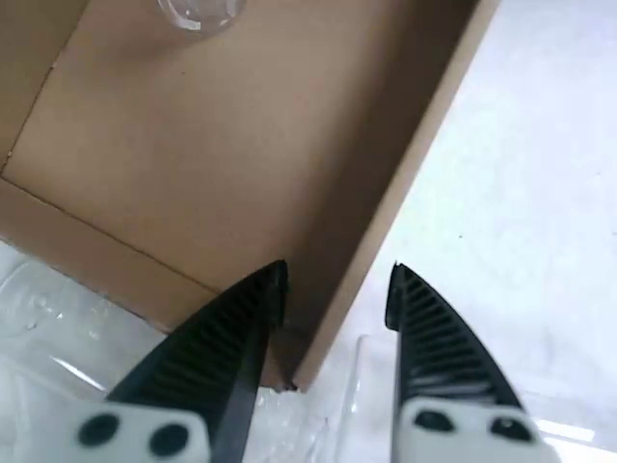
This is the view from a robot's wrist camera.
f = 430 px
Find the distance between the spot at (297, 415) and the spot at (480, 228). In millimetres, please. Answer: 93
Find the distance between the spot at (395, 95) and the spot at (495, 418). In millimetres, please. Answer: 125
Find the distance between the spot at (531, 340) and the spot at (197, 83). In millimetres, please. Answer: 160
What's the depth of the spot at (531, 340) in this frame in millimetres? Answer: 150
